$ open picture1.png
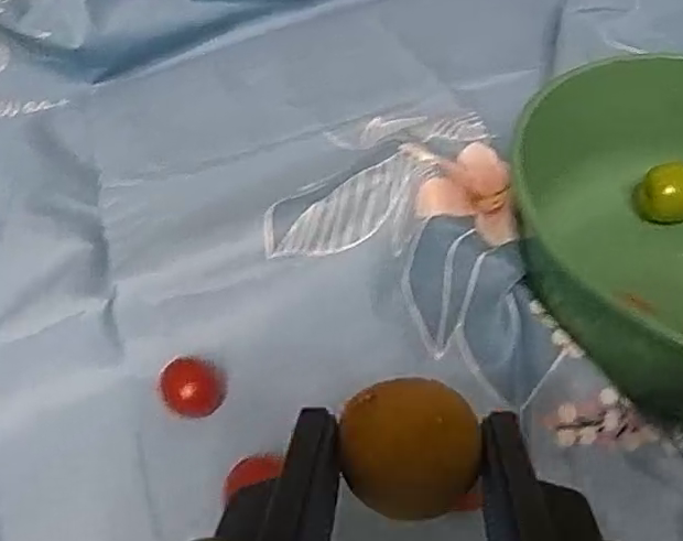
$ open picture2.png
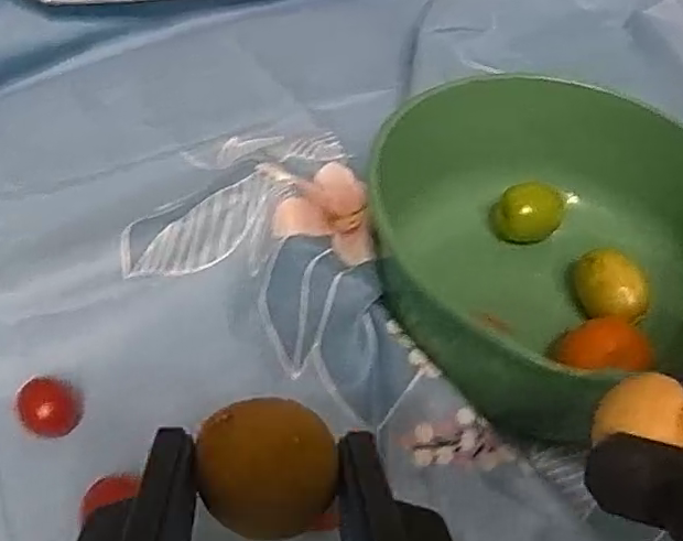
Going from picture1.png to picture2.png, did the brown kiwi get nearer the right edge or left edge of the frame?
Left edge
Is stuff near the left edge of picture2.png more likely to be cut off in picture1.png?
No
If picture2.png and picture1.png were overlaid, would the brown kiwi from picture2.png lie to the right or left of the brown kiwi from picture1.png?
Left
